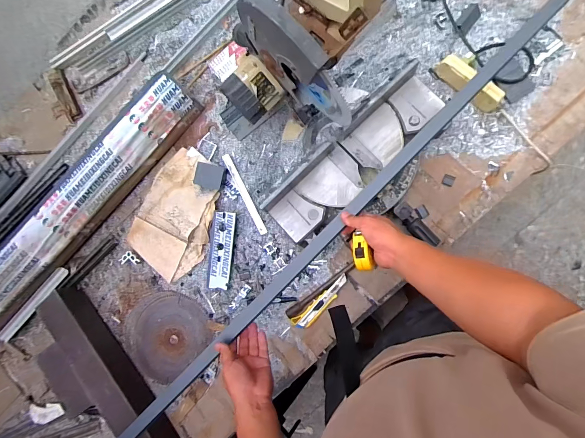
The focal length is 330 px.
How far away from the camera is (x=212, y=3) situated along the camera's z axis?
0.92 meters

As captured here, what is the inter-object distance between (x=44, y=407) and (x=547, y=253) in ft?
6.31

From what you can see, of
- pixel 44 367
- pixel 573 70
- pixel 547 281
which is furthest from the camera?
pixel 547 281

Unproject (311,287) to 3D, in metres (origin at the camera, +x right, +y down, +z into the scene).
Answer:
(0.050, 0.179, 0.857)

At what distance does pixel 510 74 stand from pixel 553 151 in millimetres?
208

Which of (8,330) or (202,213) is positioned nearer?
(202,213)

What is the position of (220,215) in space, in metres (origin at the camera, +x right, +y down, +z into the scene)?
(-0.191, -0.010, 0.878)

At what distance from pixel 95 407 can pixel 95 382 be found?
68 mm

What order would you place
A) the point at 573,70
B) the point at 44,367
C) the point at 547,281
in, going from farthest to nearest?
1. the point at 547,281
2. the point at 44,367
3. the point at 573,70

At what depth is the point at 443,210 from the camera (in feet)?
2.63

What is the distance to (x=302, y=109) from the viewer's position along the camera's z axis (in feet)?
2.37

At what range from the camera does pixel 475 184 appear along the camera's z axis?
2.602 feet

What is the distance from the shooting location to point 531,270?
1346mm

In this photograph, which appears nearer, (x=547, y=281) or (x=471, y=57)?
(x=471, y=57)

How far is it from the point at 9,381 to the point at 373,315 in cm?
128.2

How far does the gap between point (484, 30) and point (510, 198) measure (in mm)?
859

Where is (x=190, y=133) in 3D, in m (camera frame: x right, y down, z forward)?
(-0.284, -0.238, 0.916)

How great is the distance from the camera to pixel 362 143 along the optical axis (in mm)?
772

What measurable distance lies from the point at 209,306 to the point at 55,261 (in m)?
0.45

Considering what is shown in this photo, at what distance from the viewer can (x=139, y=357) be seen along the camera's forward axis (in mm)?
962

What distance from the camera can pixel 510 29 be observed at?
0.79 meters

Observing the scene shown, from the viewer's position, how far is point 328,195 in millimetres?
782

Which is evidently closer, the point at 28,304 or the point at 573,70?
the point at 573,70
